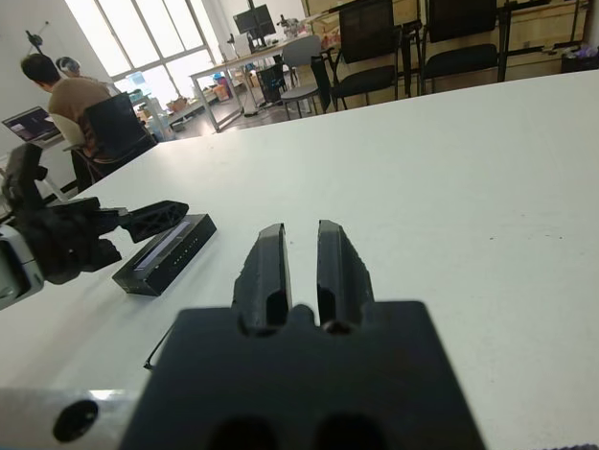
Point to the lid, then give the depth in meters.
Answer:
(166, 251), 0.327 meters

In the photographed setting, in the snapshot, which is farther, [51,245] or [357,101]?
[357,101]

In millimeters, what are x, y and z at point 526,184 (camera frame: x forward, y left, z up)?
(279, -227, 40)

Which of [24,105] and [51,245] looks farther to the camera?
[24,105]

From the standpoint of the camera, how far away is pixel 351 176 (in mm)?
403

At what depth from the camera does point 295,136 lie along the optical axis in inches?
24.66

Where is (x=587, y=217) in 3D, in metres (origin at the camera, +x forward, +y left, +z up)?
(0.223, -0.237, 0.007)

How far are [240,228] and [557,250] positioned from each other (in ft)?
1.049

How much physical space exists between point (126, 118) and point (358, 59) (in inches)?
74.54

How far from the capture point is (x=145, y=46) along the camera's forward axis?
407.6 cm

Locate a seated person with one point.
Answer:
(63,85)

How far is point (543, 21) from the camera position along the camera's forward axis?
1973mm

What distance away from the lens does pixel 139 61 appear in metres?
4.014

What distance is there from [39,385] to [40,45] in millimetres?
4310

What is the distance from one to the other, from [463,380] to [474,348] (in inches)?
0.89

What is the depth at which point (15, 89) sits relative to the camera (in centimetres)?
291.3

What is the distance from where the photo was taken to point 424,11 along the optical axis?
230.6 cm

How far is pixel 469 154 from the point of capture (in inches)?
14.01
